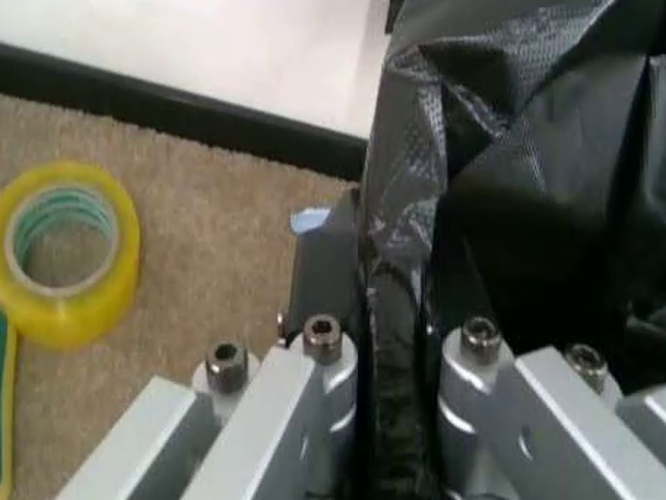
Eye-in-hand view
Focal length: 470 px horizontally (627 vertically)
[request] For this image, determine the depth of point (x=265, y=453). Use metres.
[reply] It's 0.066 metres away.
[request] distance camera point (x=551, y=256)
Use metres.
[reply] It's about 0.143 metres away.
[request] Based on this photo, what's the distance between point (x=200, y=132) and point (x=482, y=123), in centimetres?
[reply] ~44.8 centimetres
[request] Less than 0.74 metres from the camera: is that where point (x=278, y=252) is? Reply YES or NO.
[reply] YES
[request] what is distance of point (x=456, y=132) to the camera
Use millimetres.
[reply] Roughly 113 millimetres.
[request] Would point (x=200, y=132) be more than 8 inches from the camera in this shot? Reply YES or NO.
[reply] YES
